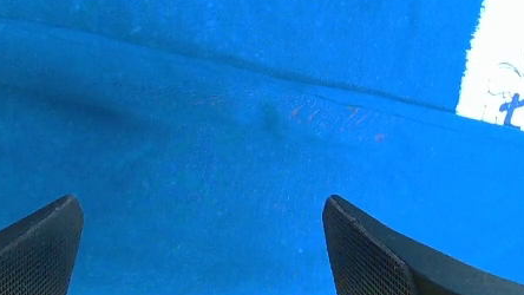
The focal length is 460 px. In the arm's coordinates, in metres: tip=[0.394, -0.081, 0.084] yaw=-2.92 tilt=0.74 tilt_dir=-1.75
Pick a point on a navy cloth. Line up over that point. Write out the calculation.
Navy cloth: pixel (201, 48)
Where the gripper would land: (155, 162)
Gap right in the image: about 0.022 m
Gap up in the image: about 0.050 m
Image right, in the arm's axes = (cos(yaw), sin(yaw)) = (cos(-2.92), sin(-2.92)) = (-0.976, -0.220)
Image up, in the arm's axes = (-sin(yaw), cos(yaw)) = (0.220, -0.976)
Move = gap right * image right + gap up * image up = 0.022 * (-0.976, -0.220) + 0.050 * (0.220, -0.976) = (-0.010, -0.054) m
Goal = tip + move = (0.394, -0.081) + (-0.010, -0.054) = (0.384, -0.135) m
Distance to move = sqrt((-0.010)^2 + (-0.054)^2) = 0.055 m
Lined up to begin with (within 0.02 m)? 0.055 >= 0.02, so no
